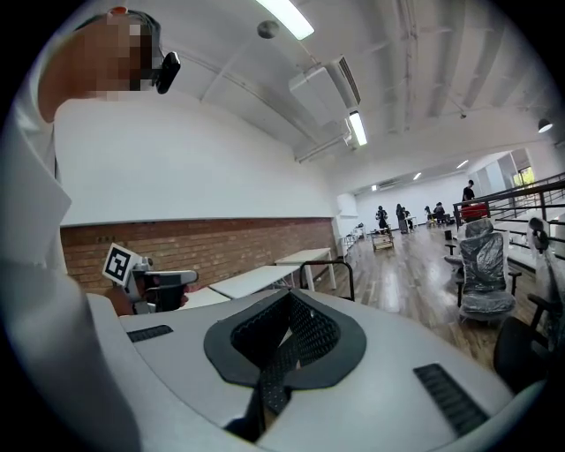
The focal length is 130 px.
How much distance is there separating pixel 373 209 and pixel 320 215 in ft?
12.284

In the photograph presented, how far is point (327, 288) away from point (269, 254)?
4.174ft

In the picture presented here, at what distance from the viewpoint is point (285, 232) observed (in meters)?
2.298

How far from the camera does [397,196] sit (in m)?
4.640

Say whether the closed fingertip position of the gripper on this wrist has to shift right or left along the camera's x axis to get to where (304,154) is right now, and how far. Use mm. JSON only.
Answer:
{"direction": "right", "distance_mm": 381}

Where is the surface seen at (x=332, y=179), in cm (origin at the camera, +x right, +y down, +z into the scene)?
(146.6, -149.0, 414.1)

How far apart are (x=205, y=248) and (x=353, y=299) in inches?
57.02

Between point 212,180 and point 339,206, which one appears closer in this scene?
point 212,180

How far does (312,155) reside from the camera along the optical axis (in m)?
2.827

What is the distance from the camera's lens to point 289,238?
92.48 inches

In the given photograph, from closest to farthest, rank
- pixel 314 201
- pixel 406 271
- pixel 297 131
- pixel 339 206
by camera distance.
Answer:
pixel 406 271 < pixel 297 131 < pixel 314 201 < pixel 339 206

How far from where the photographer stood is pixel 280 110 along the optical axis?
1815mm

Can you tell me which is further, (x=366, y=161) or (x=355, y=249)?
(x=355, y=249)

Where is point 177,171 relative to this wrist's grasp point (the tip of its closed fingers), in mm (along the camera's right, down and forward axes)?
(-1043, -559, 896)

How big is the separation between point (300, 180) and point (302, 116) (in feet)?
4.353

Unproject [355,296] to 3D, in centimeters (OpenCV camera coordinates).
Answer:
(101.4, 107.9, 173.5)

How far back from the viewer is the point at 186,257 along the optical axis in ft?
3.518

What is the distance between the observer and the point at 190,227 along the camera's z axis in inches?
45.41

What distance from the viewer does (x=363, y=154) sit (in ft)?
11.194

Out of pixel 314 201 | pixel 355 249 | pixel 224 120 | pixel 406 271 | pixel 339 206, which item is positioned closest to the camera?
pixel 224 120

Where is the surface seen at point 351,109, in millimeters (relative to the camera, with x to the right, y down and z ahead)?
(1012, -1824, 1592)

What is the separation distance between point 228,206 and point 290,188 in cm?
137.4

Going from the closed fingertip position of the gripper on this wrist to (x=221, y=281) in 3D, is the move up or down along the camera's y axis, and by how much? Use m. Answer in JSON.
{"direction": "down", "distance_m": 0.559}

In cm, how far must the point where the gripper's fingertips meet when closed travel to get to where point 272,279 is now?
114.8

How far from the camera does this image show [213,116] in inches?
53.13

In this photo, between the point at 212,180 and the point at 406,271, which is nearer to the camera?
the point at 212,180

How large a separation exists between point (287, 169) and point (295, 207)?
802 millimetres
